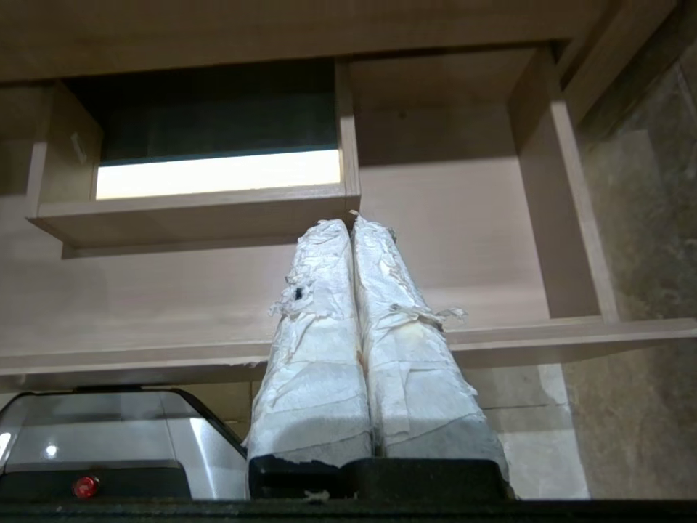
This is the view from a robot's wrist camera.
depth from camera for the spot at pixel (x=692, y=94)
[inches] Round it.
The camera is 22 inches from the spot at pixel (x=692, y=94).

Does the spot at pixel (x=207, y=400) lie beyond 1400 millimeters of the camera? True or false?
False.

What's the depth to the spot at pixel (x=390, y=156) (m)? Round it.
I'd estimate 0.72 meters.

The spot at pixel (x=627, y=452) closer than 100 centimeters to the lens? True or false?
True.

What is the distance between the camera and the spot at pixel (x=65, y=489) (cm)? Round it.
I'd say 57 centimeters.

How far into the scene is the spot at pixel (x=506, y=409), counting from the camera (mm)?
That's 864 millimeters.

